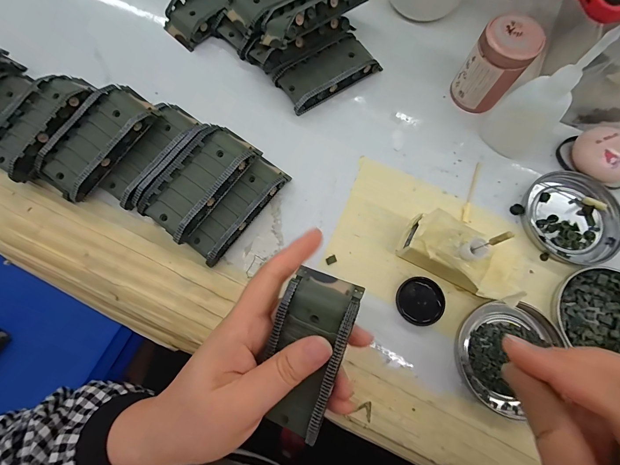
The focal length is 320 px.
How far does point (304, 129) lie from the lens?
0.293 meters

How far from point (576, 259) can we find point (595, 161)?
0.278 feet

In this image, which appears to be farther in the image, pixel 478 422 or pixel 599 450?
pixel 478 422

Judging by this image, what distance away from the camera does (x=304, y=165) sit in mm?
280

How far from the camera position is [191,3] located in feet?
1.033

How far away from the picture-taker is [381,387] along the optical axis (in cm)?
23.1

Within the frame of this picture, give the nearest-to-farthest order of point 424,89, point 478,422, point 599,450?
point 599,450 → point 478,422 → point 424,89

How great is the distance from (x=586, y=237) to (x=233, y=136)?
0.306 metres

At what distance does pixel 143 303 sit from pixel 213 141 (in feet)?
0.450

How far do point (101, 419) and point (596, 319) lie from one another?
0.366 meters

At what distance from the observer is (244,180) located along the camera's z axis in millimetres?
260

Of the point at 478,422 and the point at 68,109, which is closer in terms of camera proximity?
the point at 478,422

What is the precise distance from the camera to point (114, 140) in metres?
0.248

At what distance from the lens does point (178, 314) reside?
23.7cm

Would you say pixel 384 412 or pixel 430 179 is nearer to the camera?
pixel 384 412

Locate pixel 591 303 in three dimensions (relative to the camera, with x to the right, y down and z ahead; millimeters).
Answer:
(221, 56, 249)

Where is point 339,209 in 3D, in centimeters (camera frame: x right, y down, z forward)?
(2.5, -2.0, 27.0)

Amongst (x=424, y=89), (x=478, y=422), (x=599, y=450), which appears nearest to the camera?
(x=599, y=450)

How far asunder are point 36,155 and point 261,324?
22.6 cm

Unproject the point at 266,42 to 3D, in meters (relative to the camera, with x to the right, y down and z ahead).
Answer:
(-0.038, -0.168, 0.280)

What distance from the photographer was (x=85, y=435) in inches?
8.00

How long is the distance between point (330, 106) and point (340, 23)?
0.072 m

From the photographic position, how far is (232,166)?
0.799ft
